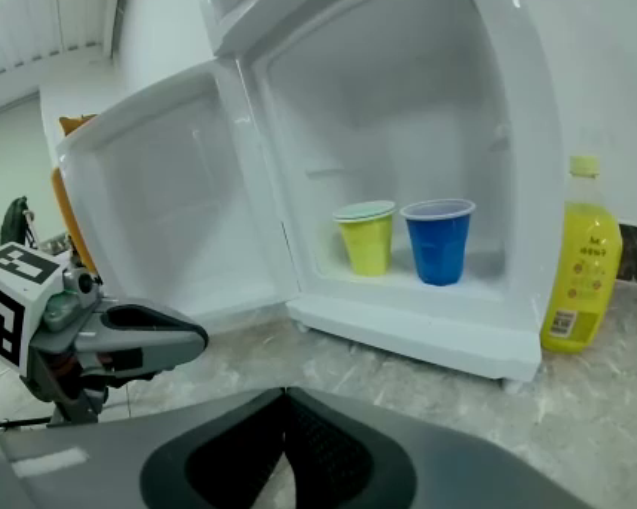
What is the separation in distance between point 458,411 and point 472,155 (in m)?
0.31

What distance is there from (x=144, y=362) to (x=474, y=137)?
0.44 m

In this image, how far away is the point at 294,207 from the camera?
0.29m

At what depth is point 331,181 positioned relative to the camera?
333 mm

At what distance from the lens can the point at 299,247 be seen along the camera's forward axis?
306mm

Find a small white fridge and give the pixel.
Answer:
[410, 328]

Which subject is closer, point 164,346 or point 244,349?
point 164,346

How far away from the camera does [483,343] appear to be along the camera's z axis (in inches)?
7.06

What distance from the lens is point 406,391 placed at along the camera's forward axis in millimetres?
199

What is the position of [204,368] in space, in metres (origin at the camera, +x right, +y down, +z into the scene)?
(-0.166, 0.168, 0.277)

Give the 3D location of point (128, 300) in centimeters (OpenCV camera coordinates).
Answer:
(-18.3, 4.1, 16.9)

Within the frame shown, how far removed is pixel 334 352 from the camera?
27.3 cm

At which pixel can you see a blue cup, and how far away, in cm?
(437, 242), 20.9 cm

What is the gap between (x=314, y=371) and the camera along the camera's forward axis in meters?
0.25

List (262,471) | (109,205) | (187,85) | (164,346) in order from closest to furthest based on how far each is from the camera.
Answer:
(262,471) → (164,346) → (187,85) → (109,205)

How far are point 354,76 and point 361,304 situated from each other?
34.8 centimetres

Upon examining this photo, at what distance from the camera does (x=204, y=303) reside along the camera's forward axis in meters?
0.33

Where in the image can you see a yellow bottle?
(581,254)

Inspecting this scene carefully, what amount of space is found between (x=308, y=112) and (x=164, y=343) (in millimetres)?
337

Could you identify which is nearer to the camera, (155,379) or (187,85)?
(187,85)

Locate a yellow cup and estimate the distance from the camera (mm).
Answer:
(367, 236), 259 mm
